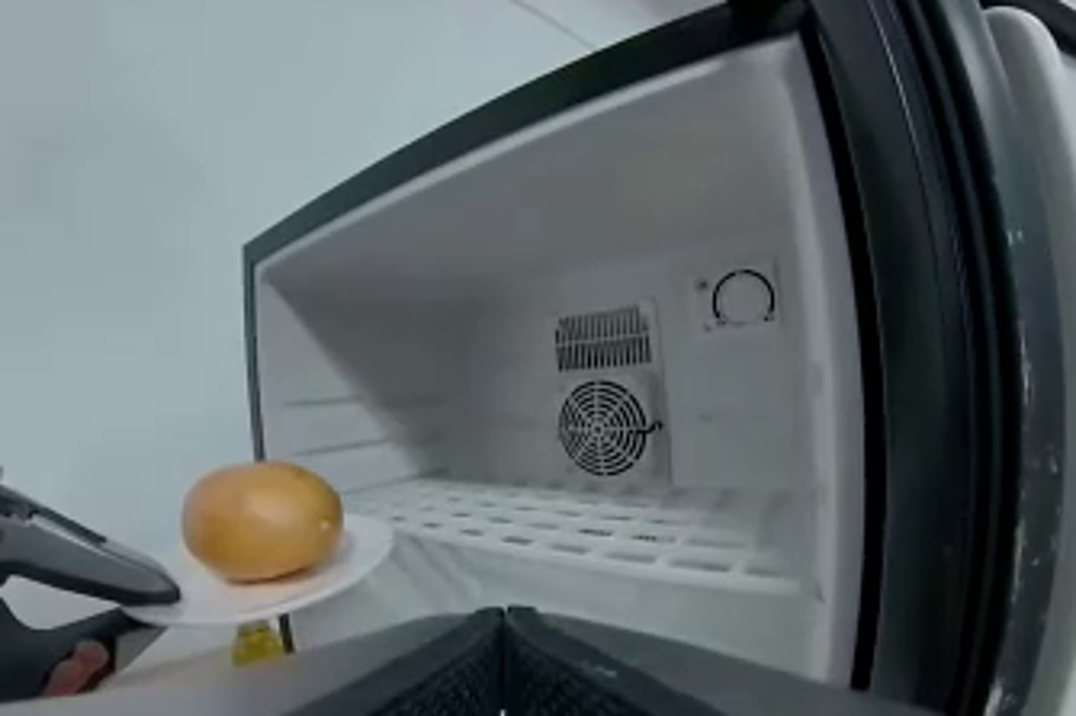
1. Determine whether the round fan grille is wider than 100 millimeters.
no
